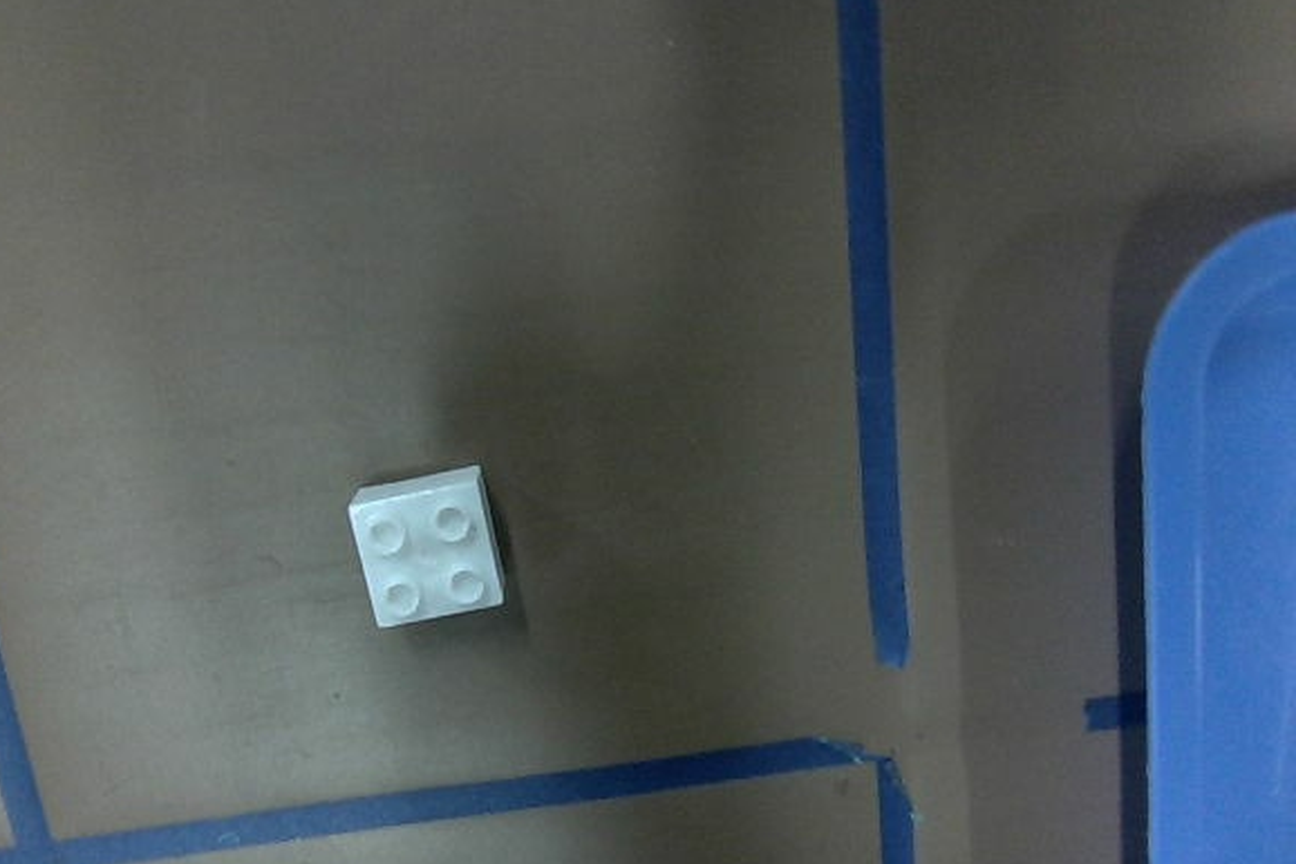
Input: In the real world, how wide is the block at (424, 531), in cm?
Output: 3.2 cm
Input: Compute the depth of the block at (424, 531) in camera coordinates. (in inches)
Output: 9.8 in
